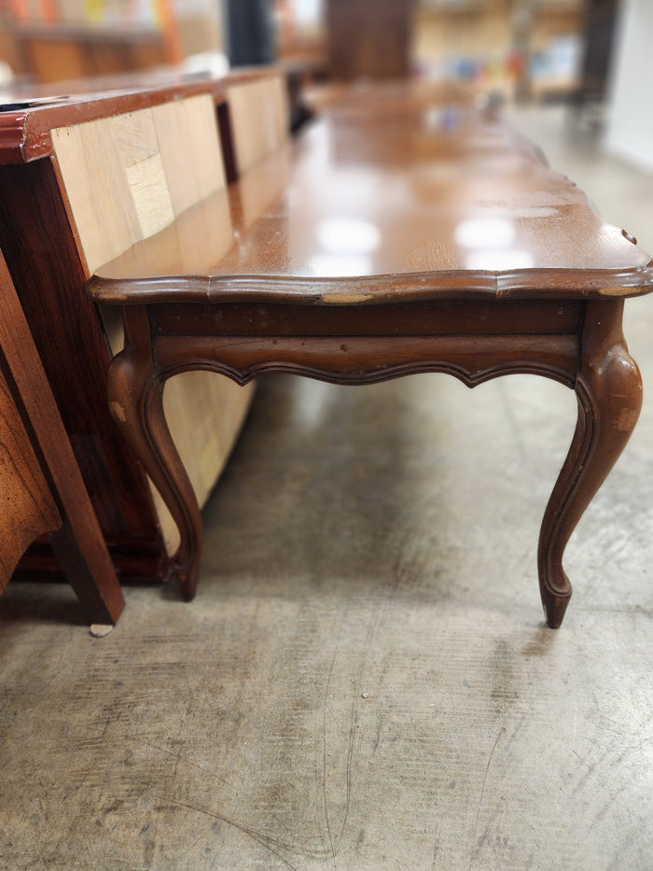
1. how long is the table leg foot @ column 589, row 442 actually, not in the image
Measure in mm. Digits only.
327
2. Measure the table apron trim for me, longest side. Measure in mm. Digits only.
424
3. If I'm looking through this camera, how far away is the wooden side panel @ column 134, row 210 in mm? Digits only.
897
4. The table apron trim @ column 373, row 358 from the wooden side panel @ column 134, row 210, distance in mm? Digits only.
341
